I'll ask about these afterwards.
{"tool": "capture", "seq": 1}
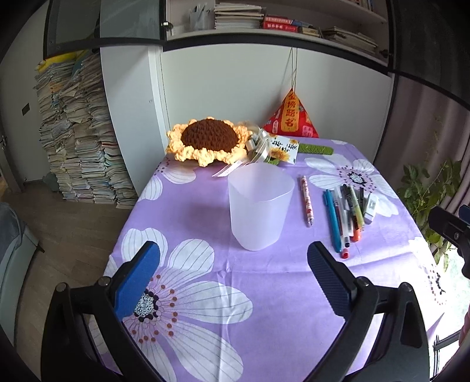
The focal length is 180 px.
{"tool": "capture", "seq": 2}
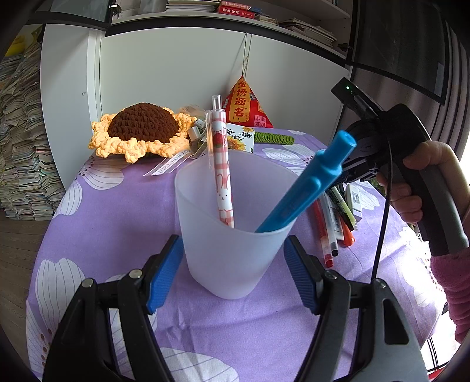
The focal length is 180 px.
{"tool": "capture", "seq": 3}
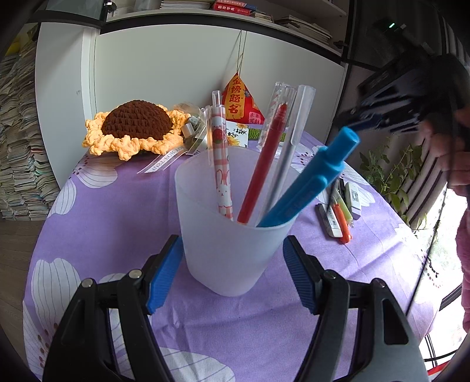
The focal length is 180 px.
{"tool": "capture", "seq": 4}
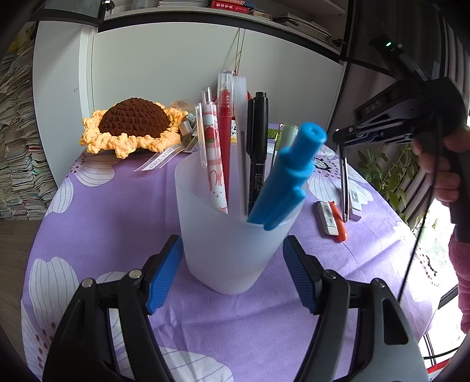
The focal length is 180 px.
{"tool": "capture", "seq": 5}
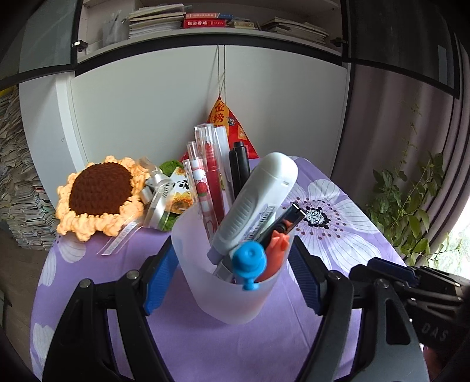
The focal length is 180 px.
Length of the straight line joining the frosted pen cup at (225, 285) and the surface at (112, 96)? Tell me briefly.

Straight line: 58.8cm.

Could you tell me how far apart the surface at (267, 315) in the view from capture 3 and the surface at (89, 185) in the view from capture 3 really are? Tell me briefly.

That's roughly 27.5cm.

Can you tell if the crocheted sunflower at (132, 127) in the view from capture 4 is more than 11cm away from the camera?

Yes.

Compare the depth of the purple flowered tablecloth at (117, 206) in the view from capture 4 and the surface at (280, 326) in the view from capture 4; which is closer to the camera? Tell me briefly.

The surface at (280, 326) in the view from capture 4, by the look of it.

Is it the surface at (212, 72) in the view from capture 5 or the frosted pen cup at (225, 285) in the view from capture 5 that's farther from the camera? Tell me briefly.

The surface at (212, 72) in the view from capture 5 is further away.

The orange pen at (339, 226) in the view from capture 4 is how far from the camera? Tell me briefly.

Roughly 19.3cm from the viewpoint.

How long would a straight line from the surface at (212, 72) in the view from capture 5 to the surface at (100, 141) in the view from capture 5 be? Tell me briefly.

42.9cm

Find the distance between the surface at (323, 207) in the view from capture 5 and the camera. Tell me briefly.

Looks like 28.9cm.

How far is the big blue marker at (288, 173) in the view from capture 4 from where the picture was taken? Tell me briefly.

I'd say 5.6cm.

